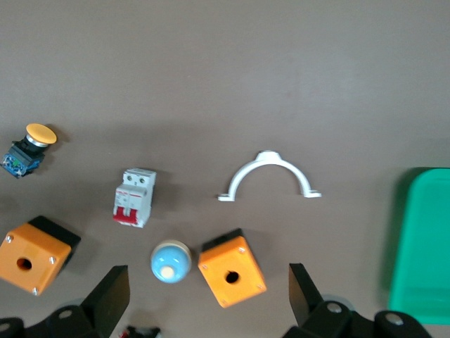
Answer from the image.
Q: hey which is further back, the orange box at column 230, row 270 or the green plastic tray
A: Checking the orange box at column 230, row 270 against the green plastic tray, the farther from the camera turns out to be the green plastic tray.
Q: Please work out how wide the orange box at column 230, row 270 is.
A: The orange box at column 230, row 270 is approximately 7.6 cm in width.
